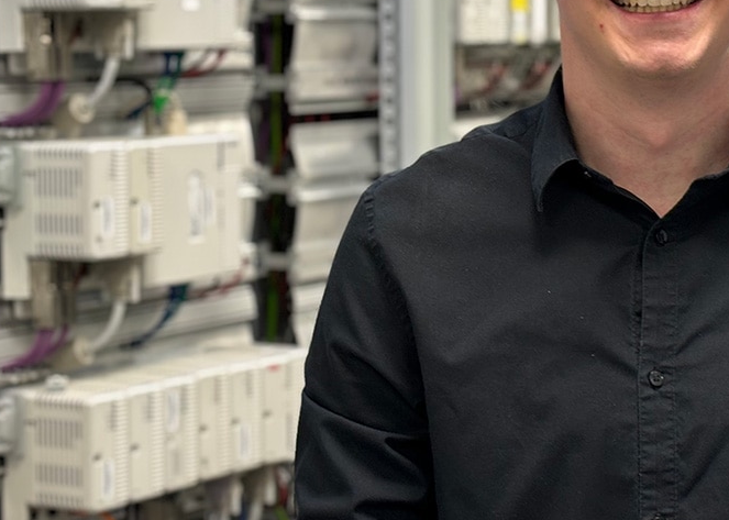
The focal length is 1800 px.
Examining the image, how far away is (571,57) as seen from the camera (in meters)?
1.54

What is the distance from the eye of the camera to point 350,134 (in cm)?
320

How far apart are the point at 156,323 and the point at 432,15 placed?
674 mm

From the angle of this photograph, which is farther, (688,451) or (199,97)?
(199,97)

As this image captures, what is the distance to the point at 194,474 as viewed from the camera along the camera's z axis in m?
2.69

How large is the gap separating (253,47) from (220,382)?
26.0 inches

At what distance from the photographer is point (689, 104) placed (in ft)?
4.93

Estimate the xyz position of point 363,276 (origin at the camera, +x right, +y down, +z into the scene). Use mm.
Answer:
(-1, 14, 1542)

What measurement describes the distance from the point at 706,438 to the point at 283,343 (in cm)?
176

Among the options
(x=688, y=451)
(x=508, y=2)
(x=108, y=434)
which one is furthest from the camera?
(x=508, y=2)

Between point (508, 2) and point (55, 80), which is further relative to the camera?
point (508, 2)

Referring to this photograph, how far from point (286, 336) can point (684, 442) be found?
1.75 metres

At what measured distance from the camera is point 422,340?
1508 mm

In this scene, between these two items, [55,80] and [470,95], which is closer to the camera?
[55,80]

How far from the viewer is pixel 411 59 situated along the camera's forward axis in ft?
9.71

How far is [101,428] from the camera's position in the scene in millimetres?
2543

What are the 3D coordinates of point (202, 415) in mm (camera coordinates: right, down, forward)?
(-239, 229, 2698)

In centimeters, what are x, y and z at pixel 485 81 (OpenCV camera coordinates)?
(23, -34, 344)

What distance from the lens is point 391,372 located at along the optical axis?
151cm

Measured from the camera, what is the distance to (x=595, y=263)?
151 centimetres

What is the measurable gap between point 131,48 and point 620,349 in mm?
1305

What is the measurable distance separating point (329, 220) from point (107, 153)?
2.35ft

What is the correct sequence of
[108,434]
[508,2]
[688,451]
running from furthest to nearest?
[508,2] > [108,434] > [688,451]
